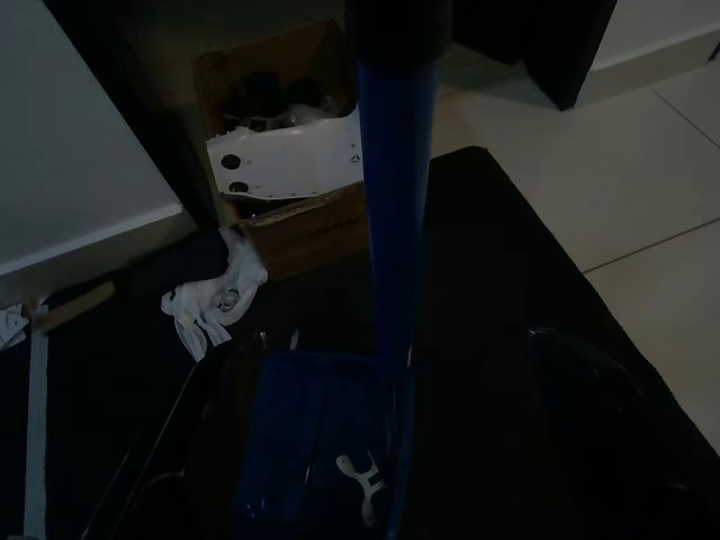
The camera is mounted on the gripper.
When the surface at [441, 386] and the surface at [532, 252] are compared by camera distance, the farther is the surface at [532, 252].
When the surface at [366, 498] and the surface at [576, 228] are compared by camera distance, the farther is the surface at [576, 228].
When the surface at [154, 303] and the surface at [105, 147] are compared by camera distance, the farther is the surface at [154, 303].
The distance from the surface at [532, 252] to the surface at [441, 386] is 279 millimeters.
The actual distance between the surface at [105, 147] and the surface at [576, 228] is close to 758 millimeters.
